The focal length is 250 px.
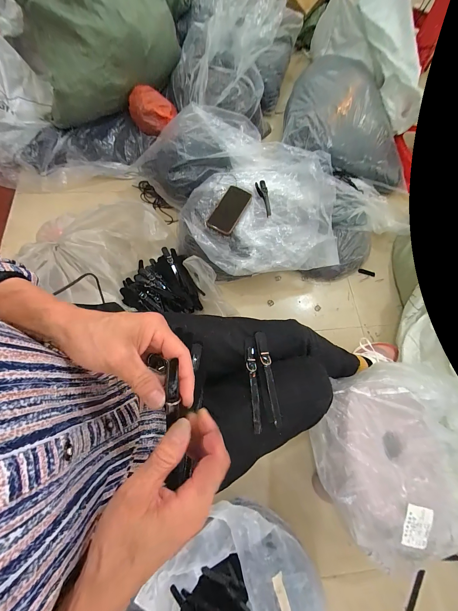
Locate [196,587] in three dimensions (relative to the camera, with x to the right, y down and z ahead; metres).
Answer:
(-0.065, 0.574, 0.500)

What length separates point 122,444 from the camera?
0.263 metres

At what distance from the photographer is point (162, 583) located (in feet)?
1.562

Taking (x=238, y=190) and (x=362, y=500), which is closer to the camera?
(x=362, y=500)

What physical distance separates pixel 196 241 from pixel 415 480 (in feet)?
2.463

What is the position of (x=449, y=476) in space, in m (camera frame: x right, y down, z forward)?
(0.459, 0.355, 0.510)

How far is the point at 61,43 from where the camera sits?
2.408 ft

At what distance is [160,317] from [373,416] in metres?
0.539

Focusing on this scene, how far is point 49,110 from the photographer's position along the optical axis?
896mm

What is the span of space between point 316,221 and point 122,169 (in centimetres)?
74.7

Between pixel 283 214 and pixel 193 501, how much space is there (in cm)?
74.1

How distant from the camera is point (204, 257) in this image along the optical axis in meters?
0.751

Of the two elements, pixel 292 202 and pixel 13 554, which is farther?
pixel 292 202

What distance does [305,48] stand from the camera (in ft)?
5.151

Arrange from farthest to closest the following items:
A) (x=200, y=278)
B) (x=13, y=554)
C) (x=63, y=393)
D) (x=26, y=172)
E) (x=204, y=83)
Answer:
1. (x=204, y=83)
2. (x=26, y=172)
3. (x=200, y=278)
4. (x=63, y=393)
5. (x=13, y=554)

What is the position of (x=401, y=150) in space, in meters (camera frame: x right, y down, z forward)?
(0.829, -0.743, 1.176)

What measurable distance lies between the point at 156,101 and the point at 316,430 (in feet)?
4.035

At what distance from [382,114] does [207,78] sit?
74.9 cm

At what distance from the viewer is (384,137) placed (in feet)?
3.384

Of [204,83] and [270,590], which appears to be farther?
[204,83]

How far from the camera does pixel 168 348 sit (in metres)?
0.217

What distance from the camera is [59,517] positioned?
0.162m

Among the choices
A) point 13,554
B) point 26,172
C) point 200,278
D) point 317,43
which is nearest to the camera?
point 13,554
